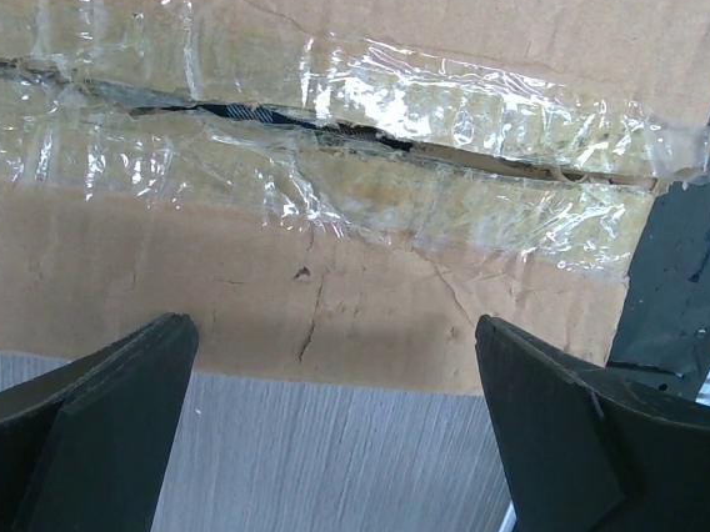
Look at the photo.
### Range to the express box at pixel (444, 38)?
13.4 cm

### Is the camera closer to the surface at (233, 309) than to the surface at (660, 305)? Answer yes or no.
yes

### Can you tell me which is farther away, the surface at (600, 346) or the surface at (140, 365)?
the surface at (600, 346)

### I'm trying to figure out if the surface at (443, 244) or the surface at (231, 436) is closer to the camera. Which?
the surface at (443, 244)

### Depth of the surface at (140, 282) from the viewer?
14.2 cm

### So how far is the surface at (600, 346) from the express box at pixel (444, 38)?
11.6 cm

